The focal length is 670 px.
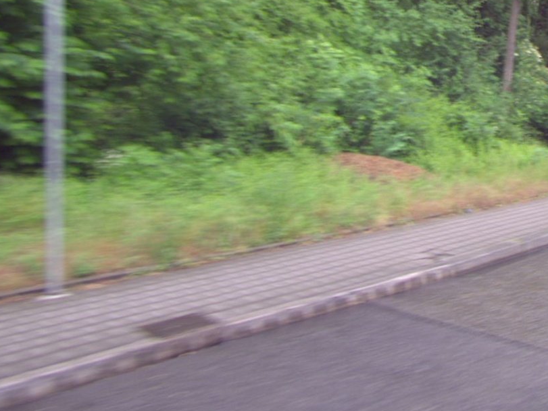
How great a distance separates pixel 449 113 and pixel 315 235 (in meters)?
9.06

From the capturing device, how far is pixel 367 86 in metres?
13.4

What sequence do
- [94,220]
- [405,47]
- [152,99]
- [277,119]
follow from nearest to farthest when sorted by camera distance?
[94,220] → [152,99] → [277,119] → [405,47]

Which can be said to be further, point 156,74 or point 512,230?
point 156,74

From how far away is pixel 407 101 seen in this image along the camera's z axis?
13.3m

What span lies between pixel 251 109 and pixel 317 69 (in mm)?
2331

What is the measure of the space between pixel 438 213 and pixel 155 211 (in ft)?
12.4

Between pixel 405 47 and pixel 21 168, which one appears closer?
pixel 21 168

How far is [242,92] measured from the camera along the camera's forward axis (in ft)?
35.9

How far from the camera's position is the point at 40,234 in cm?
690

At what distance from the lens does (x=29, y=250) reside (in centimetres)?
642

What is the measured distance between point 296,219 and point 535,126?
12704mm

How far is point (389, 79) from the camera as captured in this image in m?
15.8

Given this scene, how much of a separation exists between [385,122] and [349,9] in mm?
4547

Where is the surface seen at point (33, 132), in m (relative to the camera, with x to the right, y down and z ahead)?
(-2.58, -0.79, 7.89)

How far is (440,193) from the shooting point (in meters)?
9.91

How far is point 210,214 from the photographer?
7.41 metres

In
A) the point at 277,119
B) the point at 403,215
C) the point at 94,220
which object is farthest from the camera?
the point at 277,119

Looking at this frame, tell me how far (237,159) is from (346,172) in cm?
182

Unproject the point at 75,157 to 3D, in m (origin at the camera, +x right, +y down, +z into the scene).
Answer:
(-2.52, -0.62, 9.29)

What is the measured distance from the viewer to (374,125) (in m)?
12.6

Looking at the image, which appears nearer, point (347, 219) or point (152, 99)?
point (347, 219)

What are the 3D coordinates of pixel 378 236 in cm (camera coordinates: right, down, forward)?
(121, 35, 779)
